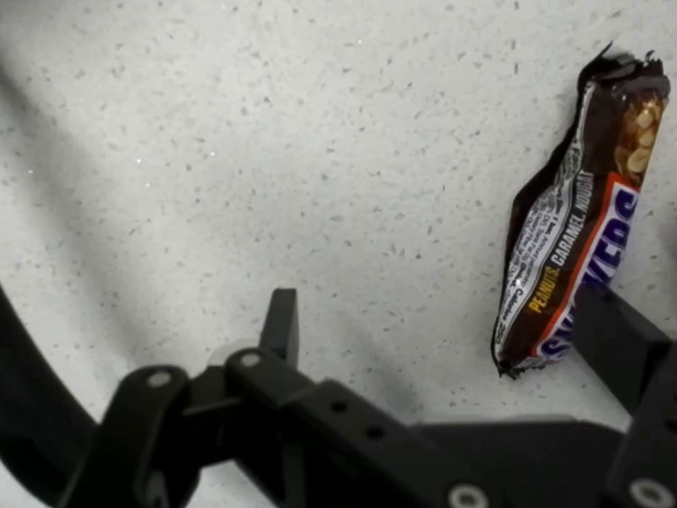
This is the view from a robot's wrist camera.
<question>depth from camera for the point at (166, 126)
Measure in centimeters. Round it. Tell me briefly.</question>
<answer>The point at (166, 126) sits 21cm from the camera.</answer>
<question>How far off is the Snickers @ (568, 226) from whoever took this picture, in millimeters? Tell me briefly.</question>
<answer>The estimated depth of the Snickers @ (568, 226) from the camera is 185mm.</answer>
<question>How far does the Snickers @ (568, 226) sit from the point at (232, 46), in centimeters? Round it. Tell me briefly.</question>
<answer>From the point at (232, 46) to the Snickers @ (568, 226) it is 14cm.</answer>
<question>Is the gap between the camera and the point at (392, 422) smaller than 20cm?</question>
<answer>yes</answer>
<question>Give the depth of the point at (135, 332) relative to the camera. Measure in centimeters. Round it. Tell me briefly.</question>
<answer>Seen from the camera, the point at (135, 332) lies at a depth of 25cm.</answer>
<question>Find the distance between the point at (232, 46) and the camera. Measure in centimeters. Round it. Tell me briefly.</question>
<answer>From the lens, the point at (232, 46) is about 19cm away.</answer>
